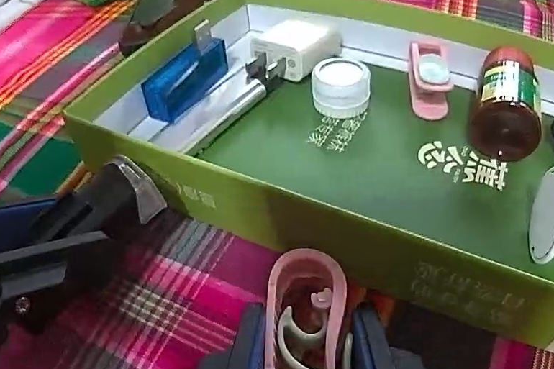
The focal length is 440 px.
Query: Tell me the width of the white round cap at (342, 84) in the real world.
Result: 0.026 m
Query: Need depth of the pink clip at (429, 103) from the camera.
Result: 0.205 m
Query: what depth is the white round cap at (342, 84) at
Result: 0.193 m
